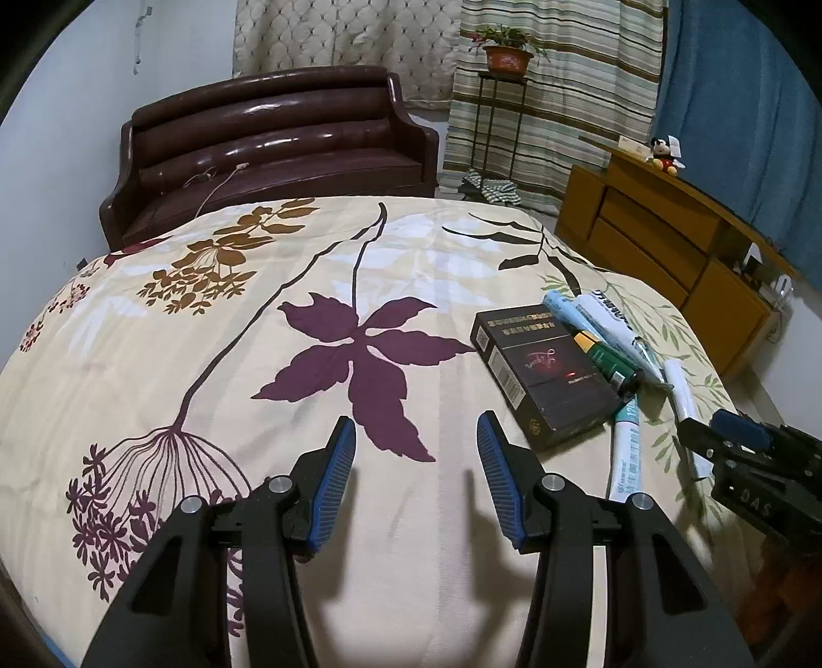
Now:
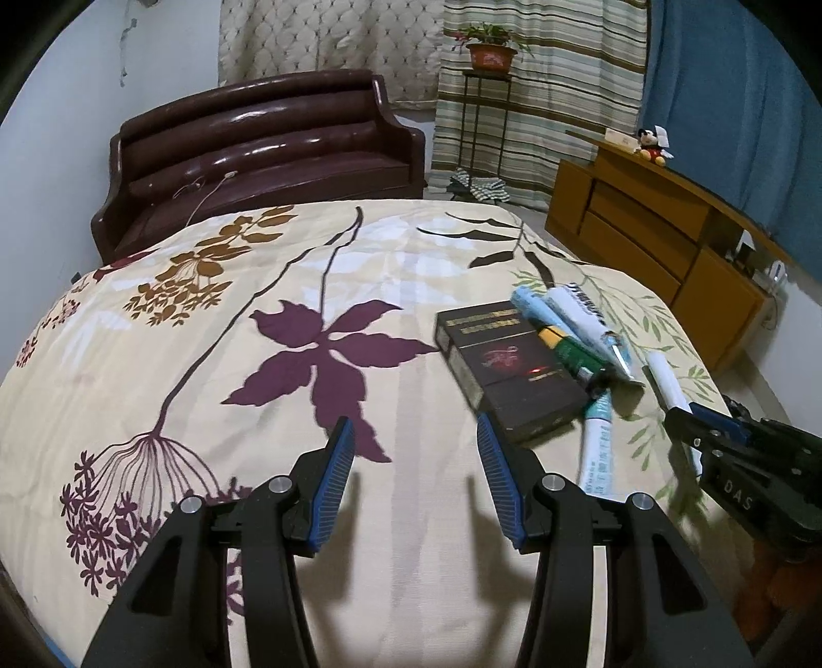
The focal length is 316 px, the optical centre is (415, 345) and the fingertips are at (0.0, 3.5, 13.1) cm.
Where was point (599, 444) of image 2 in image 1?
[630, 446]
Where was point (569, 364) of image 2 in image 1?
[602, 368]
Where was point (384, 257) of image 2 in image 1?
[414, 254]
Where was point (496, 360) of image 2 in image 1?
[537, 362]
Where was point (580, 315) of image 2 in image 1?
[609, 321]
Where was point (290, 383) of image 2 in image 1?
[325, 379]
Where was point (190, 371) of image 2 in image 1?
[214, 362]
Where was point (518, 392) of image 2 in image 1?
[559, 394]
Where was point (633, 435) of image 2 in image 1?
[656, 439]
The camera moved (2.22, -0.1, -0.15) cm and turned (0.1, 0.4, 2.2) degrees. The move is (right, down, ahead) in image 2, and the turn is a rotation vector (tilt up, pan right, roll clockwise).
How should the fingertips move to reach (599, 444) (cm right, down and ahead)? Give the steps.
In image 1: (630, 446)
Lens distortion: too large to triangulate
Depth by eye: about 14.3 cm
Right of the camera: about 9.9 cm
Down from the camera: about 5.3 cm
From the fingertips = (right, down, depth) - fingertips = (9.9, 5.3, 14.3) - (0.0, 3.5, 13.1) = (9.9, 1.8, 1.2) cm
Between the fingers? no
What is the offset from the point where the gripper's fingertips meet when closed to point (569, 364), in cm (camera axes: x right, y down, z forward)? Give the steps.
In image 1: (602, 368)
Lens distortion: too large to triangulate
Depth by eye: about 16.6 cm
Right of the camera: about 8.8 cm
Down from the camera: about 1.1 cm
From the fingertips = (right, down, depth) - fingertips = (8.8, 1.1, 16.6) - (0.0, 3.5, 13.1) = (8.8, -2.4, 3.5) cm
Between the fingers? no
